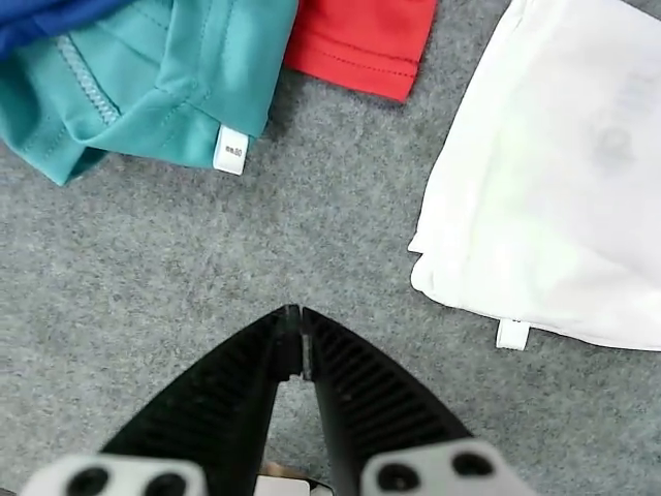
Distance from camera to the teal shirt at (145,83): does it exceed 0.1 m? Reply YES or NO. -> YES
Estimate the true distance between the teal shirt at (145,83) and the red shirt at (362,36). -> 0.097 m
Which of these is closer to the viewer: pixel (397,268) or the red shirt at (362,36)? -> the red shirt at (362,36)
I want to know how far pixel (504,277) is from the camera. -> 0.250 m
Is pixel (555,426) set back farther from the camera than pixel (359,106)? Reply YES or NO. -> YES
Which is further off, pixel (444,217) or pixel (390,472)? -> pixel (444,217)
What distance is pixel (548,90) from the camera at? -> 0.220 m
